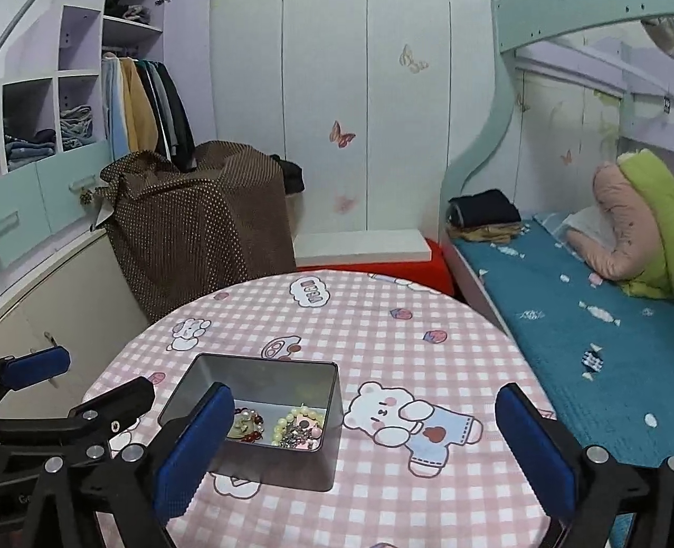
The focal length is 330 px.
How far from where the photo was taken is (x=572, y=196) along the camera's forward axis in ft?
4.774

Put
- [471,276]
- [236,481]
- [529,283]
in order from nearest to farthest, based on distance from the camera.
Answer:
[236,481] < [529,283] < [471,276]

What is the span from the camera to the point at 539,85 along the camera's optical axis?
4.015ft

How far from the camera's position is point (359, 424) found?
289 mm

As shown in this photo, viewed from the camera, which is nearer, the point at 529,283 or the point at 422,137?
the point at 529,283

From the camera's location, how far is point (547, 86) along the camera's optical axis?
1.216 meters

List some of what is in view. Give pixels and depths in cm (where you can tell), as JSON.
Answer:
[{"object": "silver metal tin", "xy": [236, 371], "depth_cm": 29.9}, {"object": "cream pearl bracelet", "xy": [295, 422]}, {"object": "pink checked cloth", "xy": [363, 506], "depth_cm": 21.1}]

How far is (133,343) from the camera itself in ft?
1.391

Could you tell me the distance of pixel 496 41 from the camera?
3.733 feet

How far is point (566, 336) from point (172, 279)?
3.983ft

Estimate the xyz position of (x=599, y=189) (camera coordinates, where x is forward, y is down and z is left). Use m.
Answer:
(1.074, -0.406, -1.162)

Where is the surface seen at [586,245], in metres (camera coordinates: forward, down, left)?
(1.107, -0.143, -1.074)

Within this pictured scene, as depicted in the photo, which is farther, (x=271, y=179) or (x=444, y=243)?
(x=444, y=243)

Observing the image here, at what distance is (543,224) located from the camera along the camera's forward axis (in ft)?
4.795

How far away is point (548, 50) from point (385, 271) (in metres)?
1.439

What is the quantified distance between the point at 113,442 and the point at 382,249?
50.56 inches

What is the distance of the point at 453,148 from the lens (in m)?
1.440

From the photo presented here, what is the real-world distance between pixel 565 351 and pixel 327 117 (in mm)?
1355
